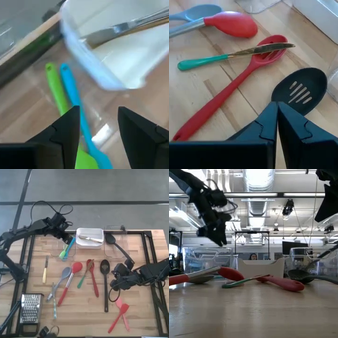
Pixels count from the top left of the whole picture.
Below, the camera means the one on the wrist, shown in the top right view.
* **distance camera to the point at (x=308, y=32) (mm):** 333
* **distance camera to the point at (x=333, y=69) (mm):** 288
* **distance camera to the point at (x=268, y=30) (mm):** 341
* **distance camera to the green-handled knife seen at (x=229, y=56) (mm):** 303
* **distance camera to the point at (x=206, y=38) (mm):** 340
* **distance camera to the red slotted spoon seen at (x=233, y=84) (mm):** 274
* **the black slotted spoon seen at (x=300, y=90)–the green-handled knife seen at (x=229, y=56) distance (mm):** 150
